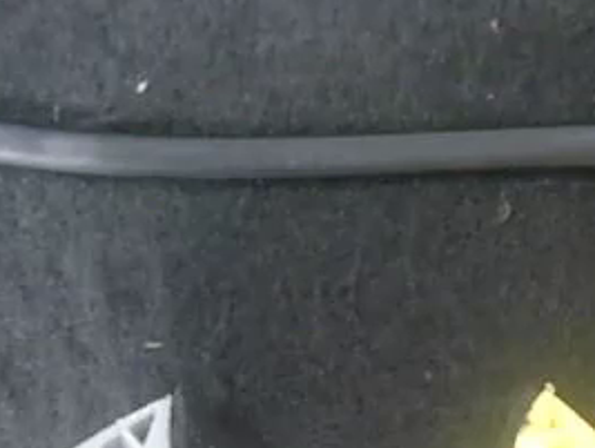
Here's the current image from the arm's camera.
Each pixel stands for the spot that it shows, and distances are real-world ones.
| est. distance the spot at pixel x=540, y=264 to the spot at pixel x=350, y=440 | 32 mm. |
| est. distance the spot at pixel x=355, y=435 to the spot at pixel x=535, y=63 | 51 mm. |
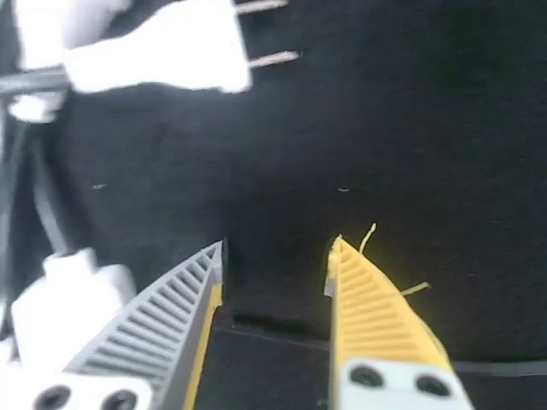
| est. distance the spot at pixel x=77, y=225 to the spot at pixel x=292, y=151 | 66 mm. |
| est. distance the spot at pixel x=316, y=60 to the spot at pixel x=61, y=59 | 62 mm. |
